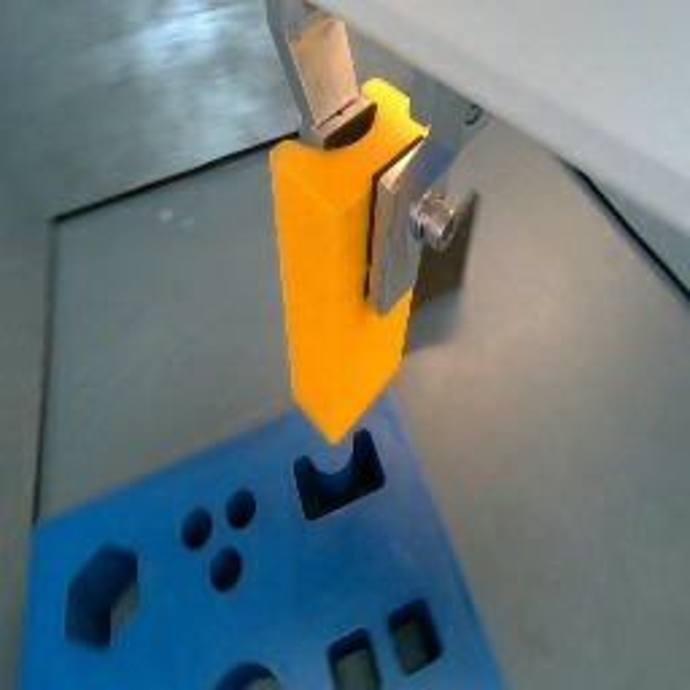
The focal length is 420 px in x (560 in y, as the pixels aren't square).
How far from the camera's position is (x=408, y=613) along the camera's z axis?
235mm

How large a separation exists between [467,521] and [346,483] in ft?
0.286

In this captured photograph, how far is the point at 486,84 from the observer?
7.1cm

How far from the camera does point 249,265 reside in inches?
16.07

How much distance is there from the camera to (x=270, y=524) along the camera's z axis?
24.4 cm

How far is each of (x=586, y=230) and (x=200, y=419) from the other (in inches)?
14.95

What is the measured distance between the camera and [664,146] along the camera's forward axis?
0.189ft

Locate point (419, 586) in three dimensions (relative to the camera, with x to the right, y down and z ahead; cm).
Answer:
(4.4, 9.6, 22.5)

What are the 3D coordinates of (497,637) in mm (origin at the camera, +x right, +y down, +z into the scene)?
(98, 132, 255)

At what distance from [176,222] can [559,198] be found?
0.397 m

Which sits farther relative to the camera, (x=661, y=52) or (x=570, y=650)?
(x=570, y=650)

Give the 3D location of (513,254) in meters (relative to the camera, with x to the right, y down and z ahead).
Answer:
(0.167, -0.066, 0.397)

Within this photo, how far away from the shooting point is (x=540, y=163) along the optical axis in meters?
0.457

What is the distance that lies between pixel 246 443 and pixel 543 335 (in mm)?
251

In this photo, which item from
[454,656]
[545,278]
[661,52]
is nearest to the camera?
[661,52]

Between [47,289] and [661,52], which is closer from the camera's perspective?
[661,52]

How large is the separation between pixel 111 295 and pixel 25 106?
17.9 centimetres

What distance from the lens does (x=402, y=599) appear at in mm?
222

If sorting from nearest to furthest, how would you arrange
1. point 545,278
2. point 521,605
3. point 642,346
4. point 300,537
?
point 300,537, point 521,605, point 642,346, point 545,278

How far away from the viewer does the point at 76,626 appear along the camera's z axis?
9.19 inches

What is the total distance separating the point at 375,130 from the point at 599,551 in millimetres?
262

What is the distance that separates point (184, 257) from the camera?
418 mm

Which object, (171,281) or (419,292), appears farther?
(171,281)
